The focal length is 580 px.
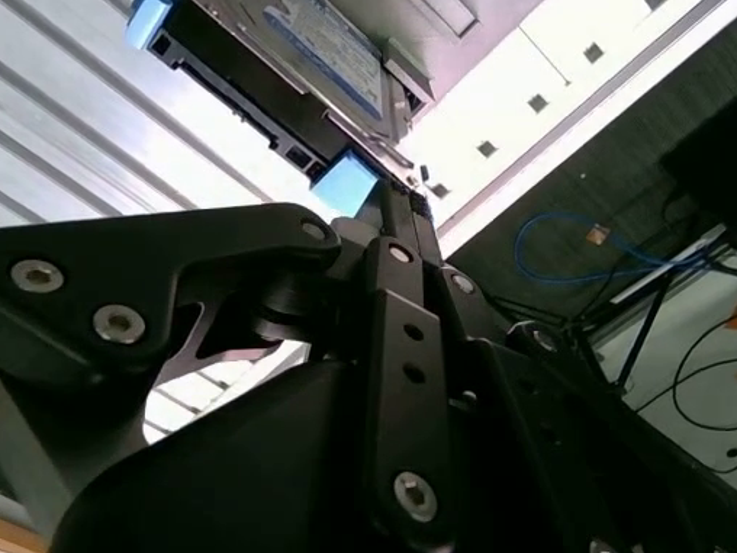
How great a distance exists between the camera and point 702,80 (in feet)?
3.65

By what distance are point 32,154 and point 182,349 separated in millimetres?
320

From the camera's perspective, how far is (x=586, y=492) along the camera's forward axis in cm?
7.7

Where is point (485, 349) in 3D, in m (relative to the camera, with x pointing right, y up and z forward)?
(0.020, -0.012, 0.100)

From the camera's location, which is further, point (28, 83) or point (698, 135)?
point (698, 135)

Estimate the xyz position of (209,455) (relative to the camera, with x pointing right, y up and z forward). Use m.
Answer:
(-0.018, -0.021, 0.067)

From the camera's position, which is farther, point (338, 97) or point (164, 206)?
point (164, 206)

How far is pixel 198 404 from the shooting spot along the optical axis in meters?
0.48

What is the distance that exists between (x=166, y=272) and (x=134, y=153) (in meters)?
0.30

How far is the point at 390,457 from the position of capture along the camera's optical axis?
71 millimetres

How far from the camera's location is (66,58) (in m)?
0.32

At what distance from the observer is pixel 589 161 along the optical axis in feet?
3.98

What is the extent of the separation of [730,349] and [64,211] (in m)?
1.48

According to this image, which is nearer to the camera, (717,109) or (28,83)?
(28,83)

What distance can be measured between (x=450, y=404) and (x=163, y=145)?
310 millimetres

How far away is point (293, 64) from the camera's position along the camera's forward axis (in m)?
0.18

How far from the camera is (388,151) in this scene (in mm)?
201
